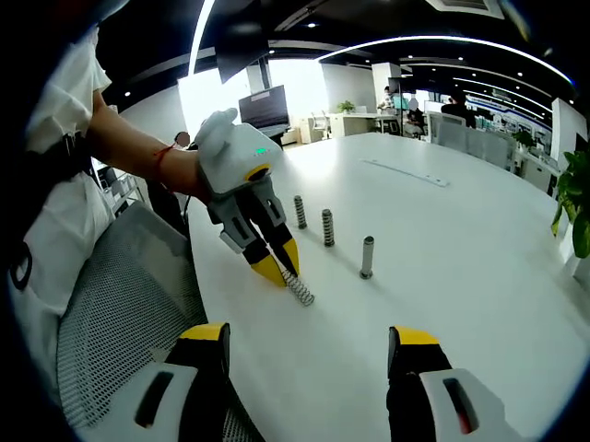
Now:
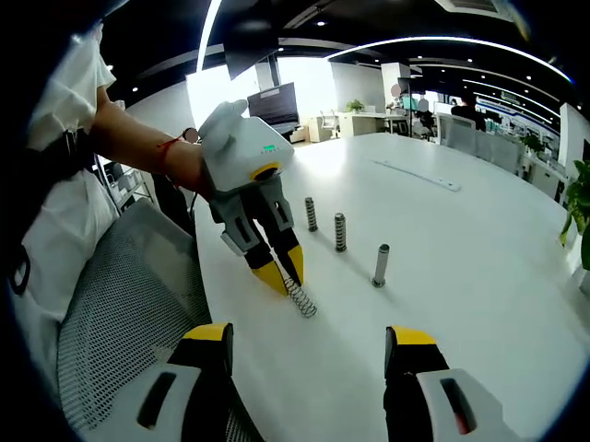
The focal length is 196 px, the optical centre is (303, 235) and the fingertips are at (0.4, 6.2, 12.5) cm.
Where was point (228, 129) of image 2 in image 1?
[223, 136]
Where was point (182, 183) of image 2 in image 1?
[177, 188]
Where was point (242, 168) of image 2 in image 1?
[237, 170]
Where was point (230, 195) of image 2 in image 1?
[227, 196]
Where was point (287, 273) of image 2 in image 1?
[283, 266]
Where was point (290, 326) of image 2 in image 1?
[287, 317]
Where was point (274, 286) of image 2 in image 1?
[272, 279]
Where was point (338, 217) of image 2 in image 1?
[325, 213]
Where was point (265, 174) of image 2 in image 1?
[258, 175]
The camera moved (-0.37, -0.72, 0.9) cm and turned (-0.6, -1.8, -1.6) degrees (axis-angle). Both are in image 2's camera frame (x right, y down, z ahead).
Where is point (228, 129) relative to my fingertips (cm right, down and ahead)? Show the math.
Match in image 1: (223, 136)
Lens distortion: too large to triangulate
Depth: about 12.5 cm
Right of the camera: about -5.7 cm
Down from the camera: about -8.1 cm
From the fingertips = (right, down, depth) - fingertips = (-5.7, -8.1, 12.5) - (0.4, 6.2, 12.5) = (-6.1, -14.3, 0.0) cm
Between the fingers? no
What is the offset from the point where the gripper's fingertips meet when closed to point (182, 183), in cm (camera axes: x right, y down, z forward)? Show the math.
Match in image 1: (177, 188)
Lens distortion: too large to triangulate
Depth: about 18.5 cm
Right of the camera: about -13.8 cm
Down from the camera: about -5.9 cm
From the fingertips = (right, down, depth) - fingertips = (-13.8, -5.9, 18.5) - (0.4, 6.2, 12.5) = (-14.2, -12.1, 6.0) cm
Between the fingers? no
